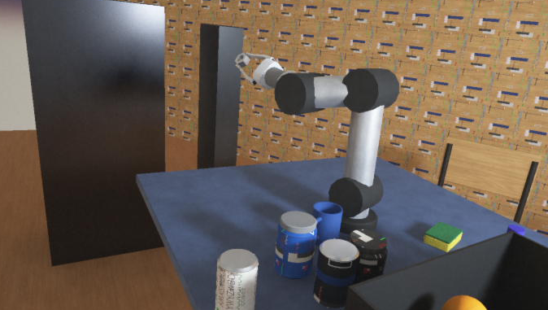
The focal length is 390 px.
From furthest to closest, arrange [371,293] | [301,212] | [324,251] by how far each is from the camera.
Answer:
[301,212] → [324,251] → [371,293]

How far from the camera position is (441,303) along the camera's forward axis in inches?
25.15

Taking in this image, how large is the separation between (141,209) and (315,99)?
5.075 feet

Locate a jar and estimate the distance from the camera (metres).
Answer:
(295, 245), 0.762 metres

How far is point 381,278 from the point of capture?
0.53m

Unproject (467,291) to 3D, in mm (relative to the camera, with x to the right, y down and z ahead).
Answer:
(346, 245, 673)

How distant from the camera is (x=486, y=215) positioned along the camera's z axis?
117.7 cm

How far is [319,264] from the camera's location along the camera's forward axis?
707mm

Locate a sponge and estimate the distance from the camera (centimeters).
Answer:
(442,236), 95.8 centimeters

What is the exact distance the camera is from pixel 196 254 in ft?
2.80

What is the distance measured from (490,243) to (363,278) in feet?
0.78

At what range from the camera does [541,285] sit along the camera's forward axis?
0.66 metres

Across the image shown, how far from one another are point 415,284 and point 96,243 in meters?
1.96

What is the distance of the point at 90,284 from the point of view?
6.411ft

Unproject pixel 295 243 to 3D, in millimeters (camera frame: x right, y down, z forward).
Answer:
(43, 175, 761)

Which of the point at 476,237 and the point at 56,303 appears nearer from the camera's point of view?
the point at 476,237

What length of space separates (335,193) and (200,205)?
375 millimetres

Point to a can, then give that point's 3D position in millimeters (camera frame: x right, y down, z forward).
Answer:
(335, 272), at (110, 211, 686)

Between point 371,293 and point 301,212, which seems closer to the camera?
point 371,293

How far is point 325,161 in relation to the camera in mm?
1555

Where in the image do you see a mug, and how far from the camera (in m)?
(327, 221), 0.900 m
